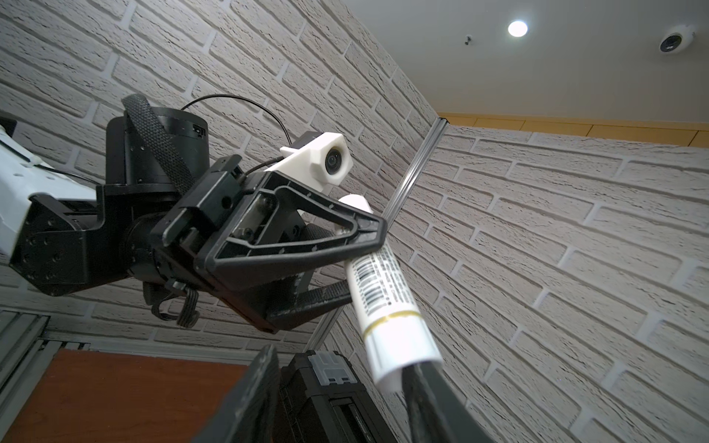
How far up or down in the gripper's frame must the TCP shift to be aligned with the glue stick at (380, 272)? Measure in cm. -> up: 2.1
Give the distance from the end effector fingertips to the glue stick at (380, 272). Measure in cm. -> 3.4
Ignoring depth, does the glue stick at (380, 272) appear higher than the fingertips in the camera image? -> yes
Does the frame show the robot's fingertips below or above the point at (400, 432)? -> above
